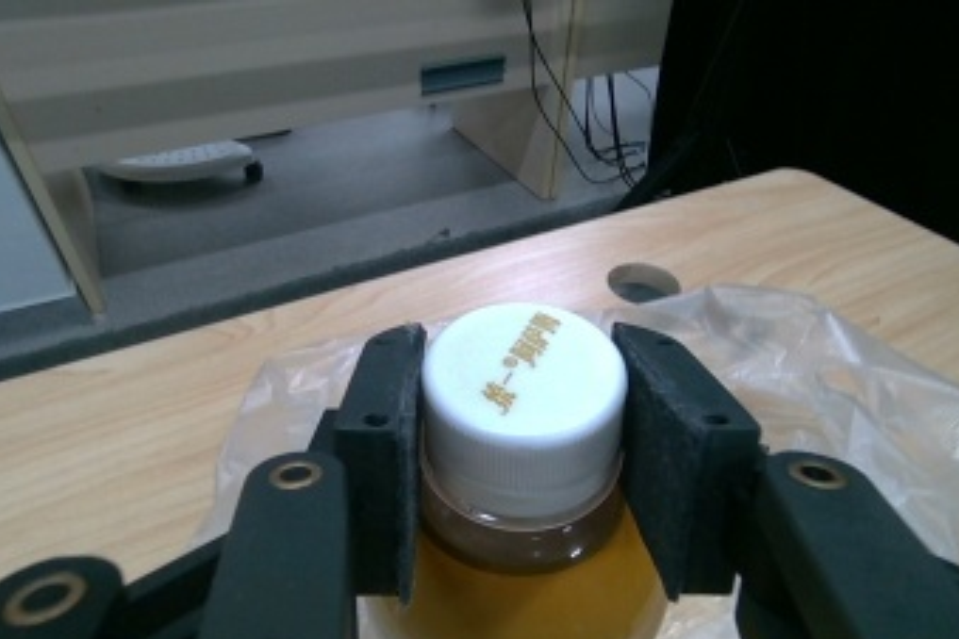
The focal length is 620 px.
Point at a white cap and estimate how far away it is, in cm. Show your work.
Location: (524, 377)
Endpoints: (425, 409), (620, 409)
Span in the image = 620 − 425 = 195 px
Real span ≈ 2.7 cm
Distance = focal length × real span / span in the image = 620 × 2.7 / 195 = 8.6 cm
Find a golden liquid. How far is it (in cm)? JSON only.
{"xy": [567, 623], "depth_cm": 8.4}
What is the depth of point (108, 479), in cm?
29.8
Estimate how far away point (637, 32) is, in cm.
153.4
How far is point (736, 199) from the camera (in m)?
0.514
